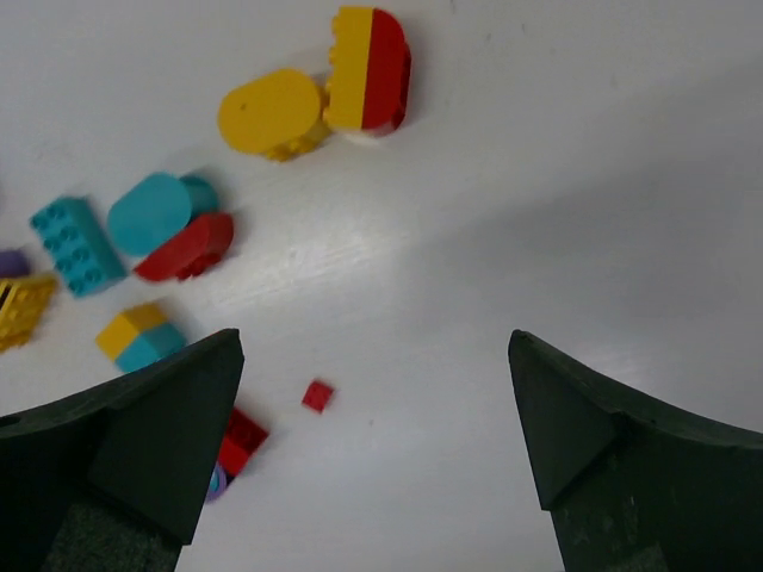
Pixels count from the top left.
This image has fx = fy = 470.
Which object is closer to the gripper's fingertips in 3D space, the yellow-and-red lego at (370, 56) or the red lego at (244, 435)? the yellow-and-red lego
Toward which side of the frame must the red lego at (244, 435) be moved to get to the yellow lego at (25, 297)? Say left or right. left
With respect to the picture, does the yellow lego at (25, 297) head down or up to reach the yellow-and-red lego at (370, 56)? up
